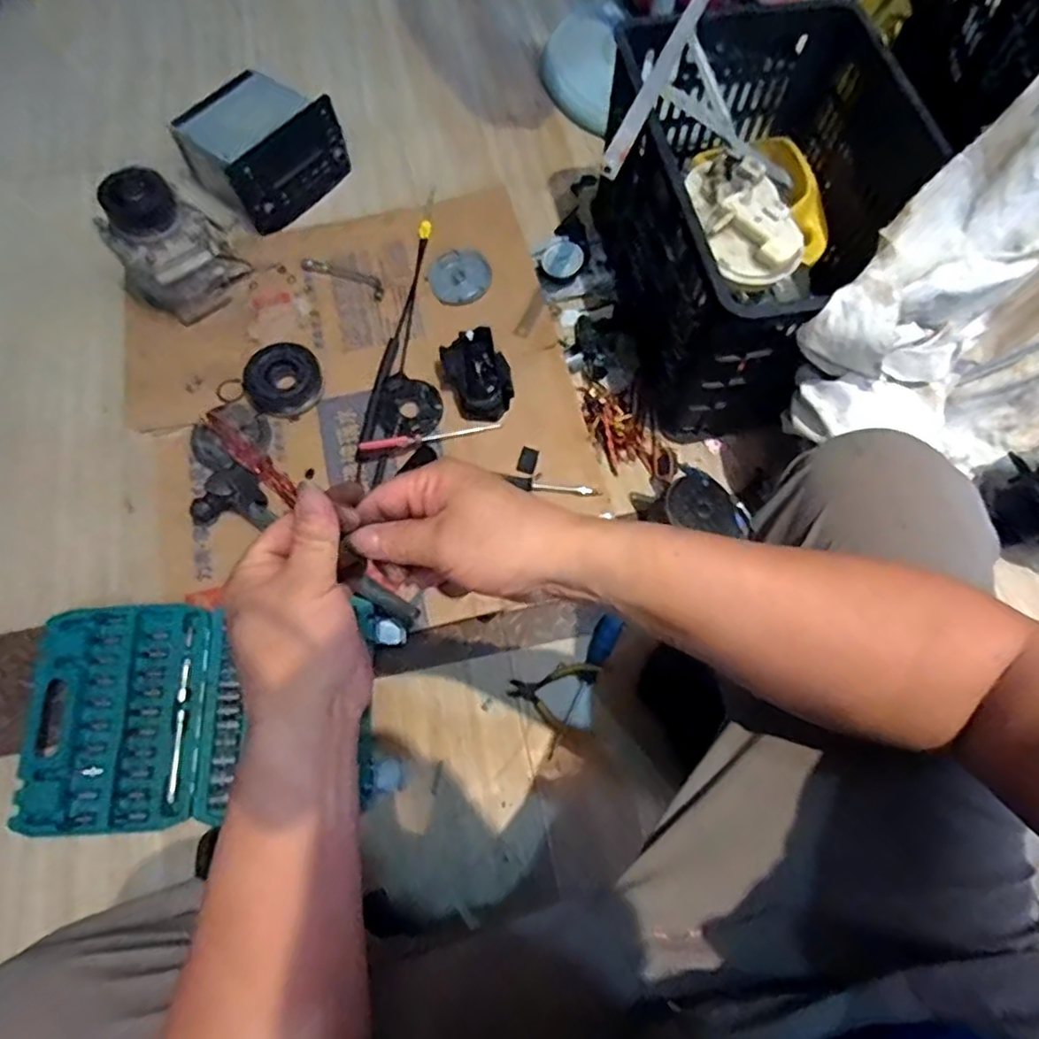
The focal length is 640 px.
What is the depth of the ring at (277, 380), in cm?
91.4
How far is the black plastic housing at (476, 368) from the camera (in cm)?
90.7
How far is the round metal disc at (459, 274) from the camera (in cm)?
100.3
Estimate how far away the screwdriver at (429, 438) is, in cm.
89.0
